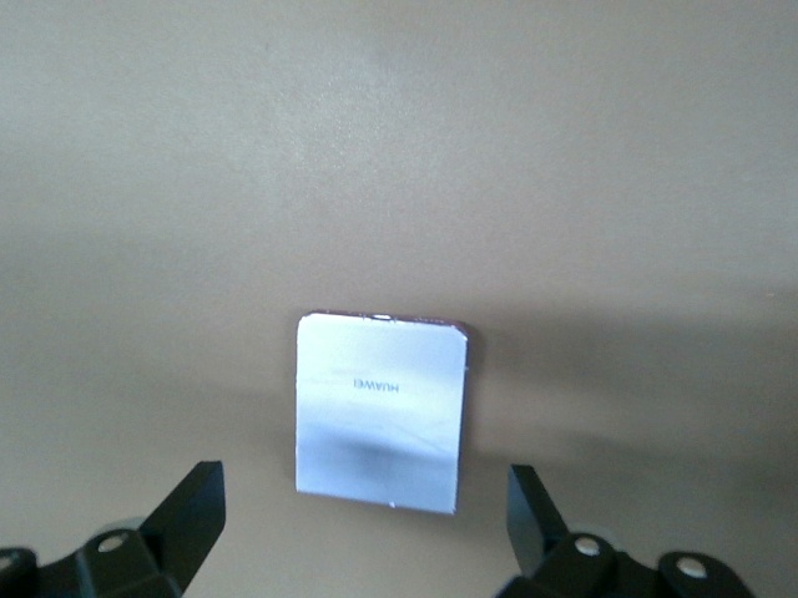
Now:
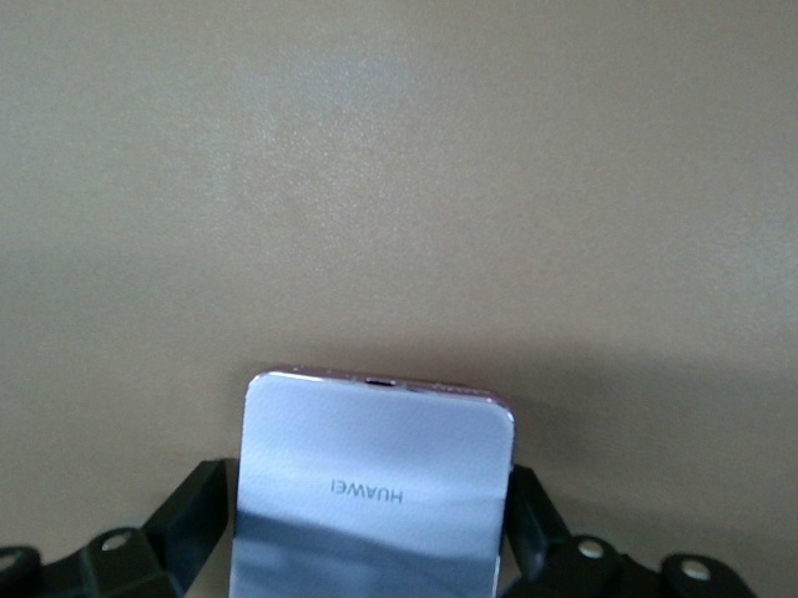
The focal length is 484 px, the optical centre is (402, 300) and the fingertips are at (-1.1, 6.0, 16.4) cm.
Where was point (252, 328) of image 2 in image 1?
[298, 286]
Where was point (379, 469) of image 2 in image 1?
[382, 372]
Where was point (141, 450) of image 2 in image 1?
[232, 369]
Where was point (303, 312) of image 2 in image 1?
[331, 274]
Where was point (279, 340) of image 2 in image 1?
[317, 294]
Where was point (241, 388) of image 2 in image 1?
[294, 325]
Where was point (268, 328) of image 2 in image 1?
[309, 286]
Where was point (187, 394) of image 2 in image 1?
[258, 331]
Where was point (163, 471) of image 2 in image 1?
[248, 382]
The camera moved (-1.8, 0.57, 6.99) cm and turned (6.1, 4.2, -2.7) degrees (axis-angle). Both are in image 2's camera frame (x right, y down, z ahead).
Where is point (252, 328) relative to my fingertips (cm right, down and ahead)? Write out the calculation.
Same point in image 1: (298, 286)
Lens distortion: small
Without the rotation = (298, 286) rotated by (-6.1, -4.2, 2.7) degrees = (260, 332)
Shift in x = 260 − 252 = 8 px, too small to triangulate
Depth by eye ≈ 14.6 cm
Right of the camera = (x − centre x) × depth ÷ focal length = (252 − 402) × 14.6 ÷ 484 = -4.5 cm
Down from the camera = (y − centre y) × depth ÷ focal length = (328 − 300) × 14.6 ÷ 484 = 0.8 cm
Offset = (right, down, depth) − fingertips = (-4.5, 0.8, 14.6) − (-1.1, 6.0, 16.4) = (-3.4, -5.2, -1.8) cm
Is that point where the fingertips would close? no
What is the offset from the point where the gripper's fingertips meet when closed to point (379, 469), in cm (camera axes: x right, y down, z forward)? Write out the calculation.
Same point in image 1: (382, 372)
Lens distortion: small
Without the rotation = (382, 372) rotated by (-6.1, -4.2, 2.7) degrees = (341, 424)
Shift in y = 424 − 469 = -45 px
Pixels from centre = 424 − 300 = 124 px
Depth = (focal length × move down − pixels from centre × move ahead) ÷ shift = (484 × 0.57 − 124 × 6.99) ÷ (-45) = (275.88 − 866.76) ÷ (-45) = -590.88 ÷ (-45) = 13.1 cm
Right of the camera = (x − centre x) × depth ÷ focal length = (379 − 402) × 13.1 ÷ 484 = -0.6 cm
Down from the camera = (y − centre y) × depth ÷ focal length = (469 − 300) × 13.1 ÷ 484 = 4.6 cm
Offset = (right, down, depth) − fingertips = (-0.6, 4.6, 13.1) − (-1.1, 6.0, 16.4) = (0.5, -1.4, -3.3) cm
Is that point where the fingertips would close? maybe
